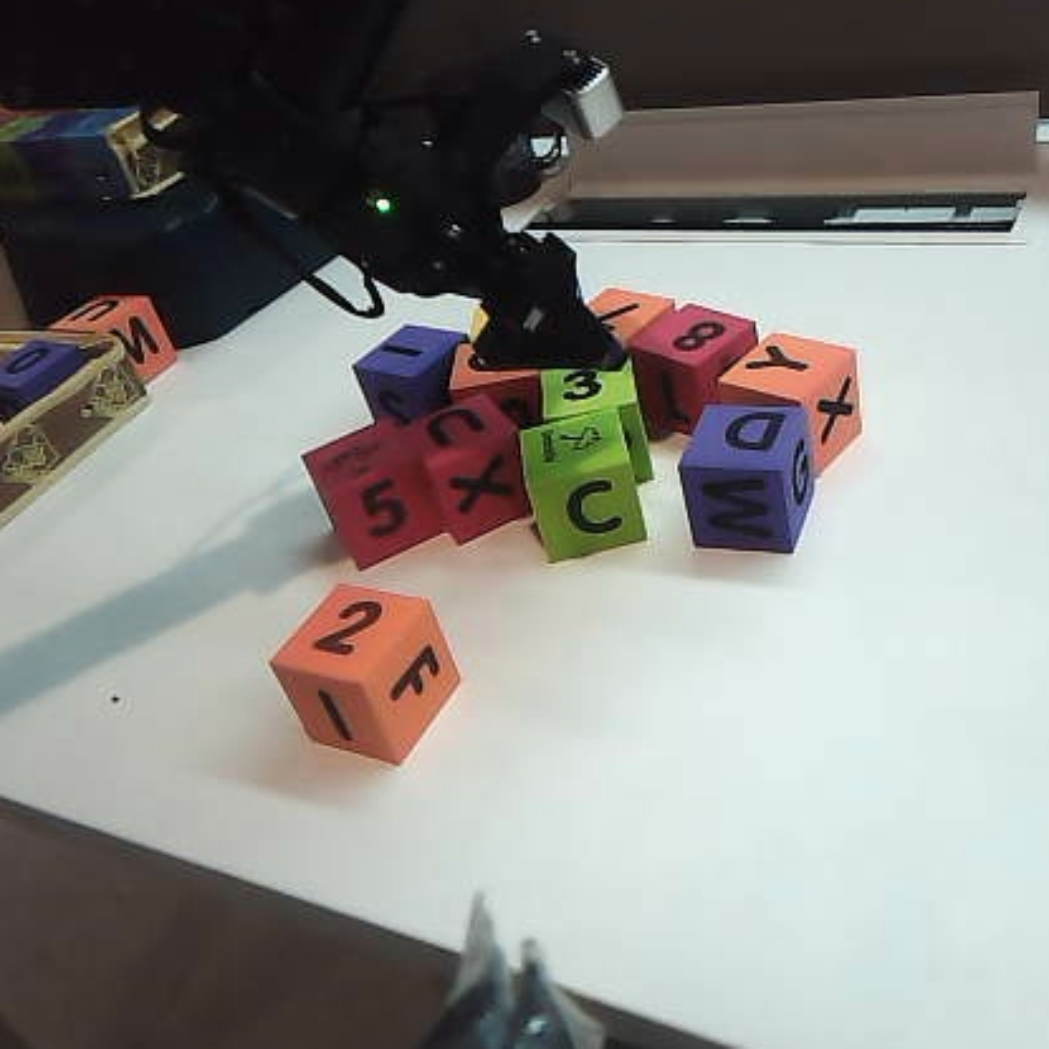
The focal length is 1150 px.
Q1. Guess the length of the green cube near column 577, row 458. Reply in plain English.
A1. It measures roughly 2.7 in.

Q2. Is the green cube near column 577, row 458's width bigger than 0.93 in? Answer yes or no.
A2. Yes.

Q3. Estimate the orange block near column 367, row 673's real width, not how big it looks in the image. Reply in plain English.
A3. Best guess: 3.1 in.

